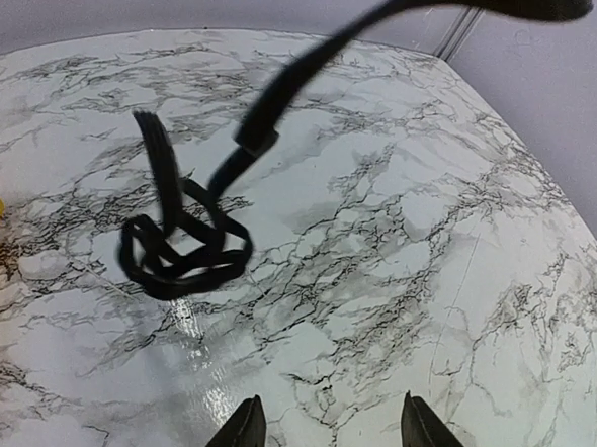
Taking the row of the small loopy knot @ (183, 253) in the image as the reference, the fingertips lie below it.
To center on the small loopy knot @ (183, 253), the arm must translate left.
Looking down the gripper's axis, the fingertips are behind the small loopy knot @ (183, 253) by 13 cm.
